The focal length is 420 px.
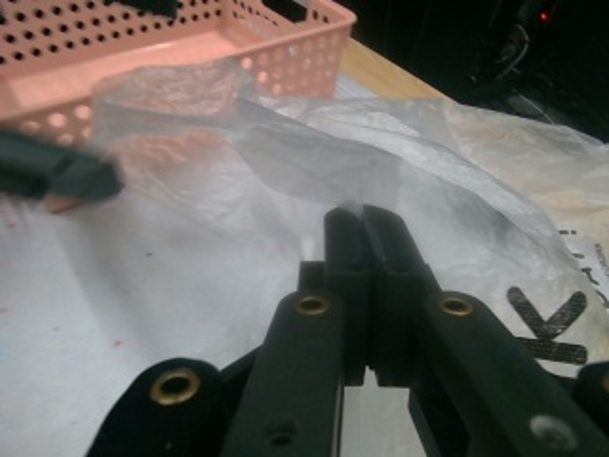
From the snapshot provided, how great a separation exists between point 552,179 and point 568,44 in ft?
5.64

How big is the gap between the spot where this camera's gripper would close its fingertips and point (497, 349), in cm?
5.5

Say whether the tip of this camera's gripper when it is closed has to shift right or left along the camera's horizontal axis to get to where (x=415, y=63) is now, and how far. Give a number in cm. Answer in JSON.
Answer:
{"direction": "right", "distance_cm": 37.3}

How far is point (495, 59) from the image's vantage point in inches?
63.47

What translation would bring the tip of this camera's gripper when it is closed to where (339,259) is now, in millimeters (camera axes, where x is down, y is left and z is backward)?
(0, 8, 25)

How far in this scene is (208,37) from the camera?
48.7cm

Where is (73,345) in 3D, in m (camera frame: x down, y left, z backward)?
(0.065, 0.128, -0.235)

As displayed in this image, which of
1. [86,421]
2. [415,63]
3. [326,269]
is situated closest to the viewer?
[326,269]

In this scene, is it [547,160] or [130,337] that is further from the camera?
[547,160]

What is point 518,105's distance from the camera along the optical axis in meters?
1.71

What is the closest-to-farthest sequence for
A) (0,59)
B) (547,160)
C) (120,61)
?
(547,160) < (0,59) < (120,61)

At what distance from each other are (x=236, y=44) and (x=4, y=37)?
0.22 meters

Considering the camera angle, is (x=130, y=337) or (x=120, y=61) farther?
(x=120, y=61)

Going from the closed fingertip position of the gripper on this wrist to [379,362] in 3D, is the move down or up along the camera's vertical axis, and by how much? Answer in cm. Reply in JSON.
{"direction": "down", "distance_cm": 2.0}

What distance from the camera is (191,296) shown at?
0.26 metres

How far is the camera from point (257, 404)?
52 millimetres

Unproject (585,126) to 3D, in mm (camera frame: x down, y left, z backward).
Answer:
(-401, -1106, -1560)

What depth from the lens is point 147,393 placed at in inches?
2.26

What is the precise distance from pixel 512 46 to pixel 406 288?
73.00 inches

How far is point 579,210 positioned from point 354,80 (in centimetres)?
27.0

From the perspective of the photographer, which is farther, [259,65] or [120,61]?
[120,61]

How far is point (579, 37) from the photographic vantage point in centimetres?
151.8

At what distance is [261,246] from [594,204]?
22.4 cm

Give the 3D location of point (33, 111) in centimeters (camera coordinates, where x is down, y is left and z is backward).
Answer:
(-6.7, 15.4, -24.2)

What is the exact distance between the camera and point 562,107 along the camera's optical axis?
166.5 centimetres

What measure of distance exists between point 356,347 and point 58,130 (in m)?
0.26

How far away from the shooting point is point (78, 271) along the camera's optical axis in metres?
0.27
